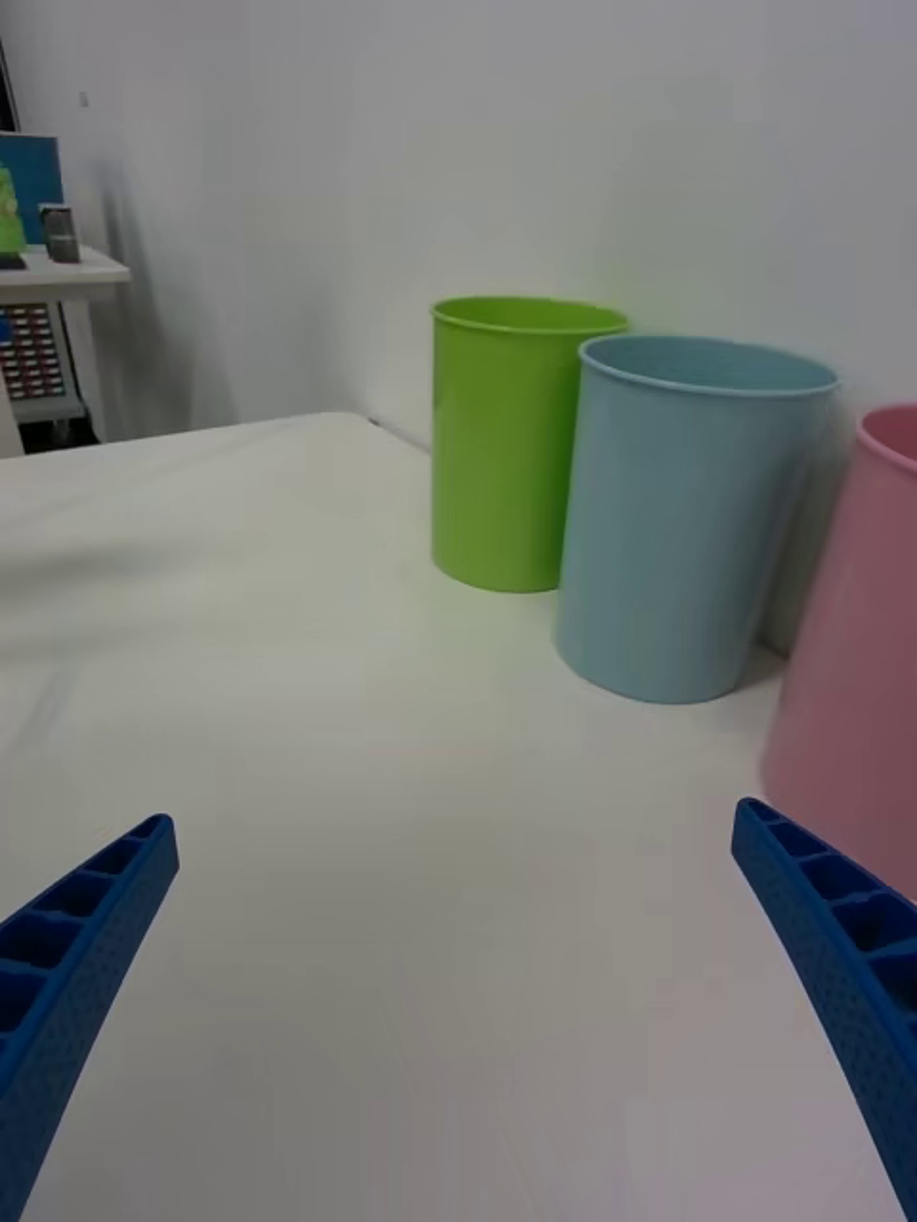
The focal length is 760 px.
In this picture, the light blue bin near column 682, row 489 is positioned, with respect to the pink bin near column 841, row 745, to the left.
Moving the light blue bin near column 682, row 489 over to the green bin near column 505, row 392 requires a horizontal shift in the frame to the left.
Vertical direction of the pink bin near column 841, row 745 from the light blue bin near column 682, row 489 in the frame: down
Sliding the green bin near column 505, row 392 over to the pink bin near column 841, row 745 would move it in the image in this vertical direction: down.
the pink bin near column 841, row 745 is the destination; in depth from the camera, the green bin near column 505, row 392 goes closer
